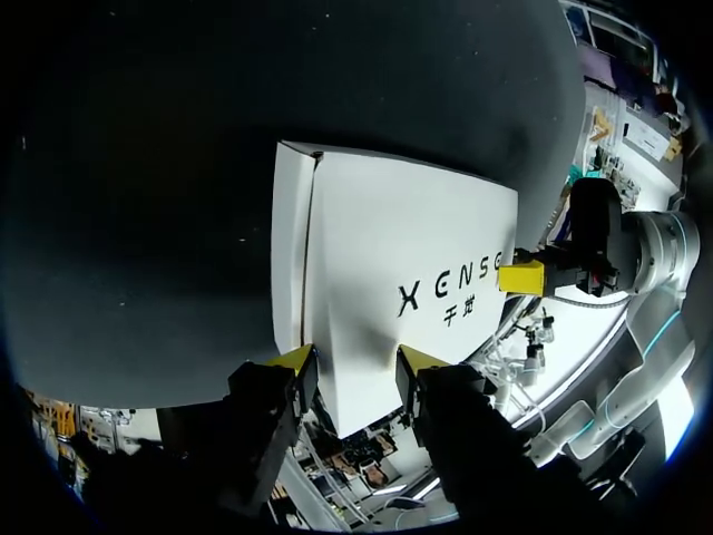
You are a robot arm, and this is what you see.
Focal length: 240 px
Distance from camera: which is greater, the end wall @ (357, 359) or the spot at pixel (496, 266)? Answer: the spot at pixel (496, 266)
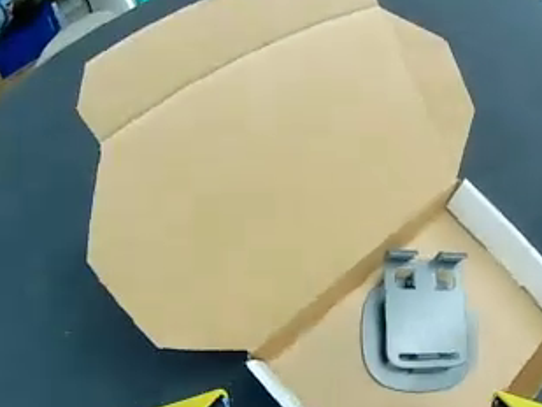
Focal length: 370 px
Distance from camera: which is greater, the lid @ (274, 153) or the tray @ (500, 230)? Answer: the tray
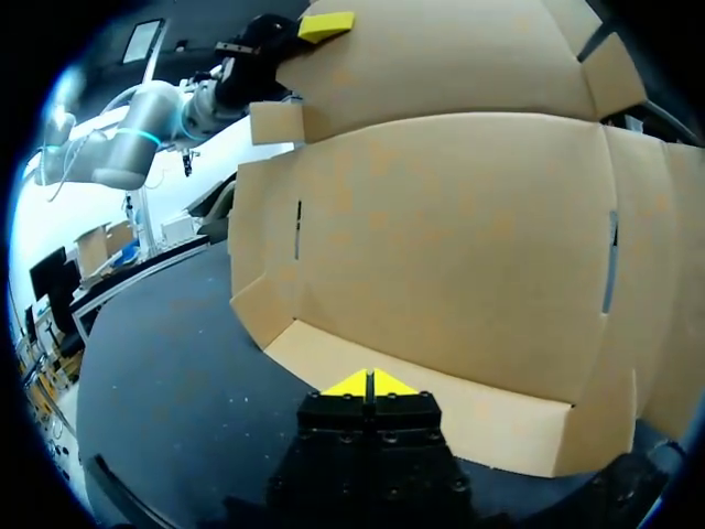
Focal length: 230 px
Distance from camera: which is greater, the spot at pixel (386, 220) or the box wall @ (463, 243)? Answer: the spot at pixel (386, 220)
